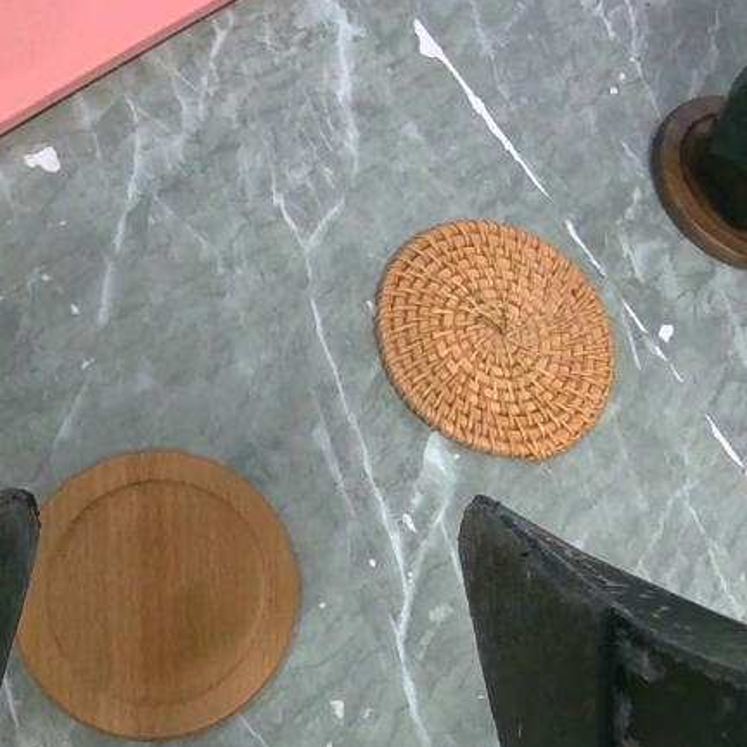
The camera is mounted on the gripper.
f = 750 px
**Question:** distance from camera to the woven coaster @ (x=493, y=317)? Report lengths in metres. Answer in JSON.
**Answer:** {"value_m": 0.290}

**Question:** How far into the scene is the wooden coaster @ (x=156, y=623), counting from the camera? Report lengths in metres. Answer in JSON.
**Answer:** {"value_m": 0.234}

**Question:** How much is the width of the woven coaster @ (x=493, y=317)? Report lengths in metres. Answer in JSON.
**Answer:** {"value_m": 0.098}

